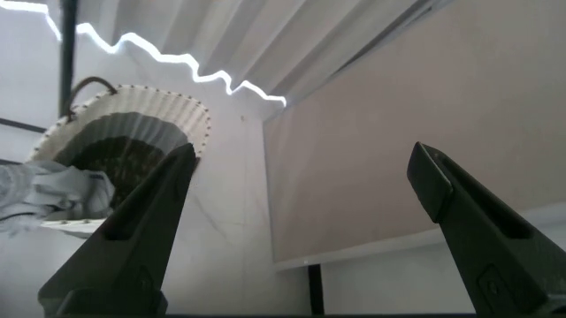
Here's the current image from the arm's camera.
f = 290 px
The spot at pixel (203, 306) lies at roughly 112 cm from the camera.
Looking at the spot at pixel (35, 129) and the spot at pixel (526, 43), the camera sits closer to the spot at pixel (526, 43).
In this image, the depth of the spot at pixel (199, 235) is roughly 122 cm.
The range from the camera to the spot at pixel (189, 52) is 143 cm.
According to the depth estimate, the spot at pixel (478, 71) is 90 cm from the camera.
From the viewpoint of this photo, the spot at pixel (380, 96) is 115 cm away.
